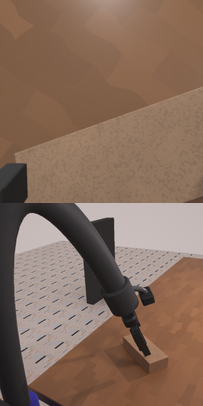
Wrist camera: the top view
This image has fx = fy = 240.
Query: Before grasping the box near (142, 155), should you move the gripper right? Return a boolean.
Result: True
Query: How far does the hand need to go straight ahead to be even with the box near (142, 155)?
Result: Looking down the gripper's axis, the fingertips are behind the box near (142, 155) by 1.2in.
